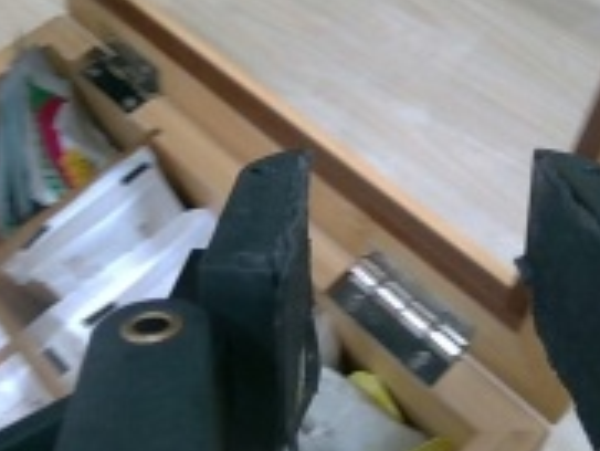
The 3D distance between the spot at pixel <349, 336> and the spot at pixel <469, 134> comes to 0.142 metres.
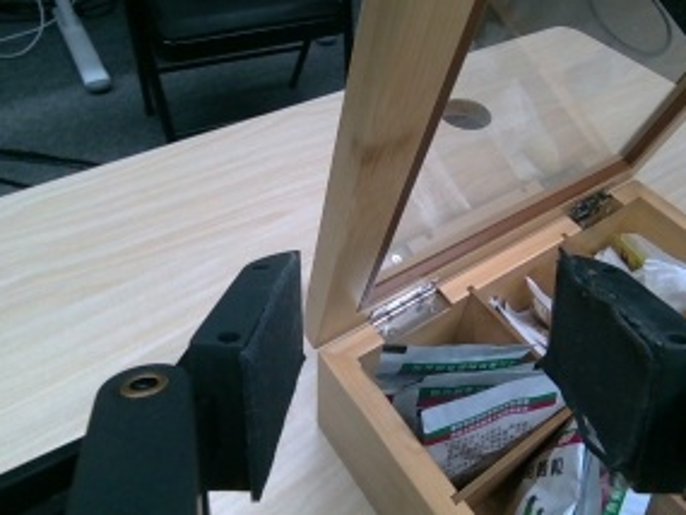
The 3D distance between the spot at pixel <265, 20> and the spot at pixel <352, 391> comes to 0.991 metres.
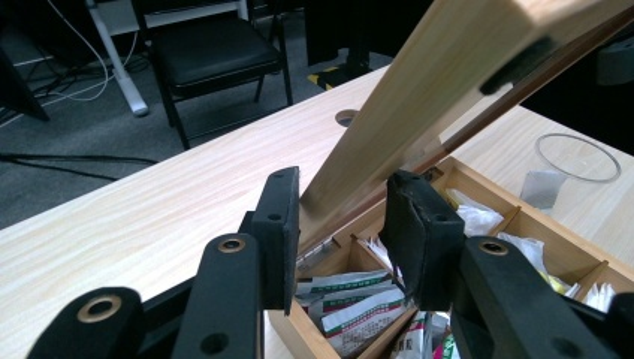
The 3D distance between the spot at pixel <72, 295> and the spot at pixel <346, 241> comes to 0.260 metres.
